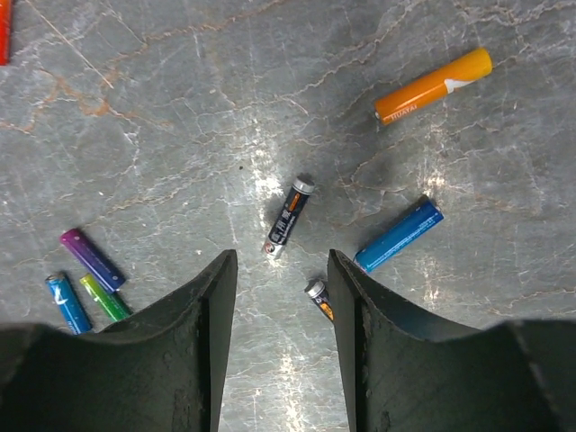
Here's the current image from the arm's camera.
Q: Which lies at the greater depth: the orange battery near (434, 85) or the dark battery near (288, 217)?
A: the dark battery
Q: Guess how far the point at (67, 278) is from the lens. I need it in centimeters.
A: 21.7 cm
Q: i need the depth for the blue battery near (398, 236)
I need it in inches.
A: 6.1 in
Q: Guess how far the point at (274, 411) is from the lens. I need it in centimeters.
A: 21.7 cm
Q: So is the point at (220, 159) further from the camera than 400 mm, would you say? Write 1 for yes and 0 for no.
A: 0
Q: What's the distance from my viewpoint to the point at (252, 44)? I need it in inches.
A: 5.9 in
